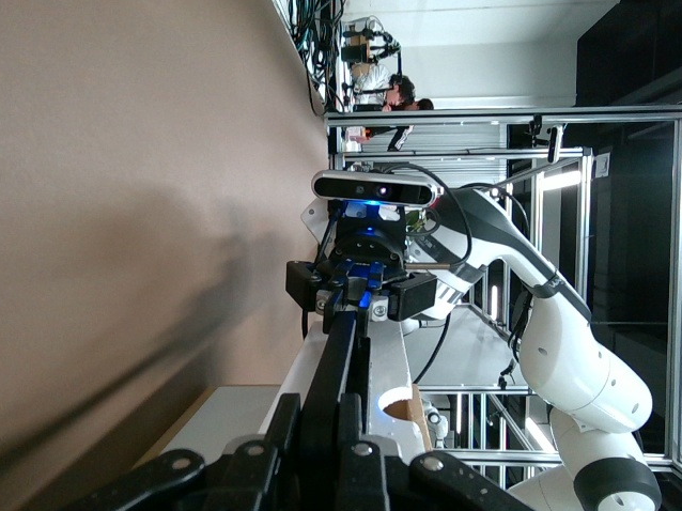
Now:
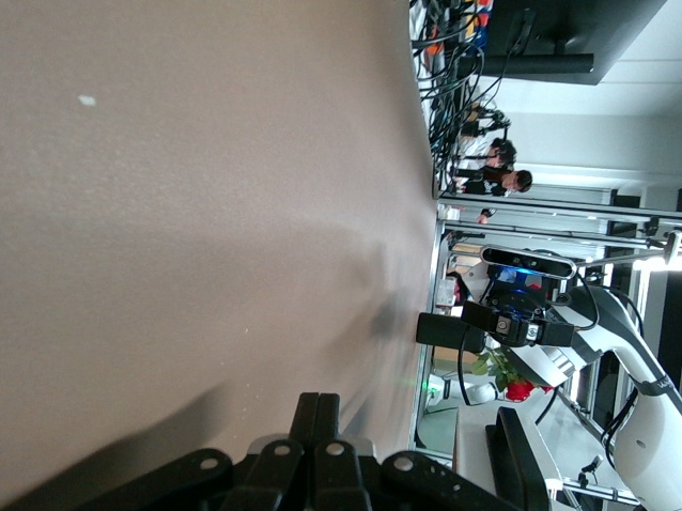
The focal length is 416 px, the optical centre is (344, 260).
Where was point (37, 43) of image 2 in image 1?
out of view
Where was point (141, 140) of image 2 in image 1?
out of view
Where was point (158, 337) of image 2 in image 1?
out of view
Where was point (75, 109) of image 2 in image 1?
out of view
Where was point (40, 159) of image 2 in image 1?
out of view
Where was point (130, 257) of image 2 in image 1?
out of view
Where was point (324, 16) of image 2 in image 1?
out of view
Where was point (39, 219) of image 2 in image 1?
out of view
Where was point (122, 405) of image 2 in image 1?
out of view
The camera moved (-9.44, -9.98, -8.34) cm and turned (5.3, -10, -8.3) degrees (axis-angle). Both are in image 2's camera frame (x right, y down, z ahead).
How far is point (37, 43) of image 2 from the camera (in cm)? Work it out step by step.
In image 1: out of view, so can't triangulate
Depth by eye ≈ 8.7 cm
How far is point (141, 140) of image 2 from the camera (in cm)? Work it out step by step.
In image 1: out of view, so can't triangulate
Depth by eye ≈ 11.8 cm
